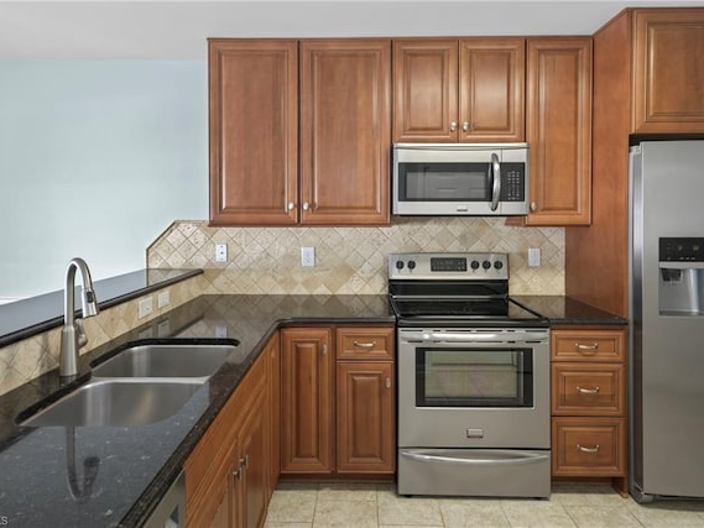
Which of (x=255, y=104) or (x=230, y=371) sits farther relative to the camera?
(x=255, y=104)

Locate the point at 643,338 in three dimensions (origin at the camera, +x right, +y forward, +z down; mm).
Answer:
(1326, 2435, 337)

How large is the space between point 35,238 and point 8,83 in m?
0.97

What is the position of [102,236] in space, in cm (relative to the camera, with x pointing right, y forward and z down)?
(-156, 335, -17)

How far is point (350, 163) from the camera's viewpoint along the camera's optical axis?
288cm

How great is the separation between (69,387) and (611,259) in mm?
2391

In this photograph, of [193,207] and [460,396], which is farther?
[193,207]

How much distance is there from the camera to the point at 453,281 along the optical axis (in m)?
3.19

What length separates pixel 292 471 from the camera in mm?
2677

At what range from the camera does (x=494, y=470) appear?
2567 millimetres

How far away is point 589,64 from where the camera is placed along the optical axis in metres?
2.83

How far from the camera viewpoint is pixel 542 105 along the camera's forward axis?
285 cm

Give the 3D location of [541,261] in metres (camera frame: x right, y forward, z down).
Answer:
(1.15, 3.26, -0.02)

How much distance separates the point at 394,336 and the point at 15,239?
97.3 inches

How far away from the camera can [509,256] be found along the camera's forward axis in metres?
3.24

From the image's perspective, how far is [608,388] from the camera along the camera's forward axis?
8.44ft

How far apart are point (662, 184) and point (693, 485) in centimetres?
137

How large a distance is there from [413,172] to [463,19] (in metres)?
0.77

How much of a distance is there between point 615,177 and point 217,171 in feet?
6.65

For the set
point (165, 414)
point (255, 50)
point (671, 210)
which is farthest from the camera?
point (255, 50)

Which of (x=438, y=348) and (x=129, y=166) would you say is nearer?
(x=438, y=348)

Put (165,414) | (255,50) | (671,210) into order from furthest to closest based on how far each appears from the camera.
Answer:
(255,50) > (671,210) > (165,414)

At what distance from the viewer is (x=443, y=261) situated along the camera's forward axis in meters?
3.19
